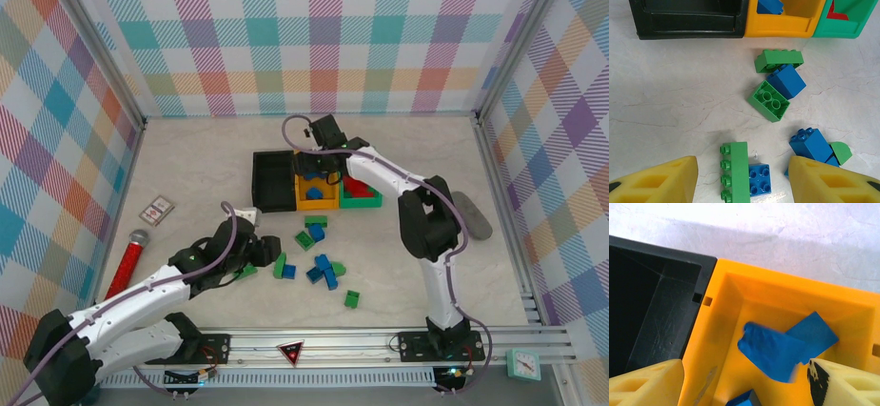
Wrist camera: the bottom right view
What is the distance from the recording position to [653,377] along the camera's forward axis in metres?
0.069

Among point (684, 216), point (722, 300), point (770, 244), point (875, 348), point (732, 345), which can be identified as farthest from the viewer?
point (684, 216)

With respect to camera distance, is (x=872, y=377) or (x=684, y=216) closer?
(x=872, y=377)

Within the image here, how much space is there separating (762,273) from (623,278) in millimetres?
152

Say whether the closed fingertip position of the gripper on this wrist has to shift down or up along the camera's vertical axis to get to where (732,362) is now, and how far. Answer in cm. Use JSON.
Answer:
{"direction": "down", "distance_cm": 2.8}

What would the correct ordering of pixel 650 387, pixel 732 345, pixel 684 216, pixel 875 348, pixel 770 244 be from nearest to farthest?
pixel 650 387, pixel 875 348, pixel 732 345, pixel 770 244, pixel 684 216

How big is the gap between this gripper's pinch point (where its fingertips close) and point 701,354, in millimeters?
42

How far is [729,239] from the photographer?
0.219 meters

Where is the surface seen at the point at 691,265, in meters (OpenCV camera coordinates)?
(-0.043, -0.033, 0.138)

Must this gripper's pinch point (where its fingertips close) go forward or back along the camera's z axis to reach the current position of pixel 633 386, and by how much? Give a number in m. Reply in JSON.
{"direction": "back", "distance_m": 0.021}

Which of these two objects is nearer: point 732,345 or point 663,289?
point 732,345

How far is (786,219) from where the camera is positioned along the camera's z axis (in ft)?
0.685

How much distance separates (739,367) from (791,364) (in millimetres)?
65

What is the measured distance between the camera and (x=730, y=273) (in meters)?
0.125

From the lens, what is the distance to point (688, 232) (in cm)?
23.4

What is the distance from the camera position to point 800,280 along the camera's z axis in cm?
11.4

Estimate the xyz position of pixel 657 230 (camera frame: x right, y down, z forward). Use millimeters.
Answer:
(-127, -111, 246)

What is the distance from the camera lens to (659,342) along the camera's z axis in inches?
8.15

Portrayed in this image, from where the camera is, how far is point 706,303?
122 millimetres

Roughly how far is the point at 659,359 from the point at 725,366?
8.5cm

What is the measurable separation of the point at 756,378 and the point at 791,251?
15.1 cm

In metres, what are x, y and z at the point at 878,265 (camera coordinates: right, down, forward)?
(0.146, -0.043, 0.177)

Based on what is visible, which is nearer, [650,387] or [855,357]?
[650,387]

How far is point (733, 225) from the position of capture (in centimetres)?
22.2

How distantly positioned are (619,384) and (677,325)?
14.3 cm

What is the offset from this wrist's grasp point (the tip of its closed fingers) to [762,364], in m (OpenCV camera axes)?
(0.016, 0.016, 0.049)

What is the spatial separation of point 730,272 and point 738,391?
5.02 inches
